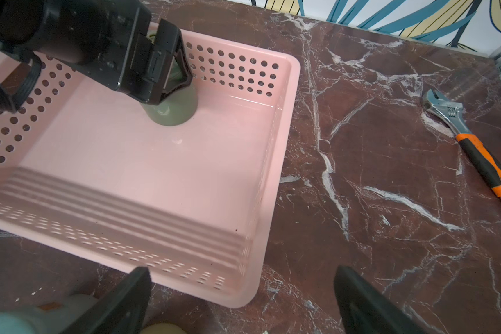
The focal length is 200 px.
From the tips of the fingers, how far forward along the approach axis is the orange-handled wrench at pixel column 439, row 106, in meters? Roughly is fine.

Something like 0.26 m.

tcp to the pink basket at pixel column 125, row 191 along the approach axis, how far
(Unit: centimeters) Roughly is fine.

Around 15 cm forward.

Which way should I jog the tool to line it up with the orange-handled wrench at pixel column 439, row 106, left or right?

I'm going with right.

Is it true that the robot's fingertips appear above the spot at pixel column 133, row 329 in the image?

Yes.

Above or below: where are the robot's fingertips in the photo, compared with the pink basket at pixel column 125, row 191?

The robot's fingertips appear below the pink basket at pixel column 125, row 191 in the photo.

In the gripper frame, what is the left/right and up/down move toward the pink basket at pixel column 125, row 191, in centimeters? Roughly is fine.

Move 15 cm left and 5 cm down.

